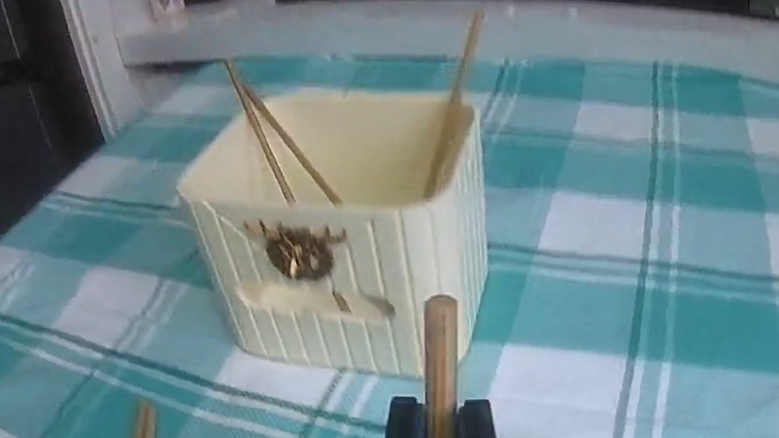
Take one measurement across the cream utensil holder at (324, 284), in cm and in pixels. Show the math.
Actual size ~ 18.2 cm
Edges: (332, 92), (332, 367)
Size in pixels = 367 - 92 = 275 px
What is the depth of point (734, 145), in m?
0.563
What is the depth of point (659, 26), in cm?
68.3
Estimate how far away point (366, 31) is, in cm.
77.2
